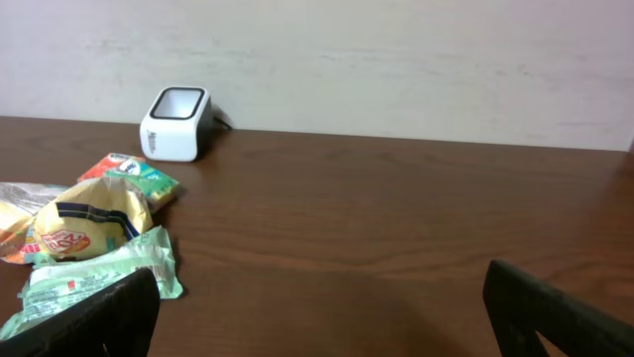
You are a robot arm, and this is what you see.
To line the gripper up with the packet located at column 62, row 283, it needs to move 8.0 inches to the left.
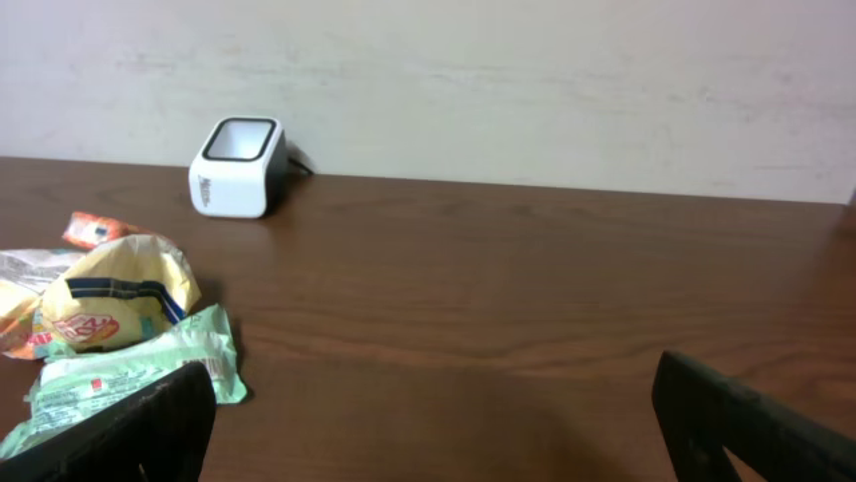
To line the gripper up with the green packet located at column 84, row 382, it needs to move 8.0 inches to the left.
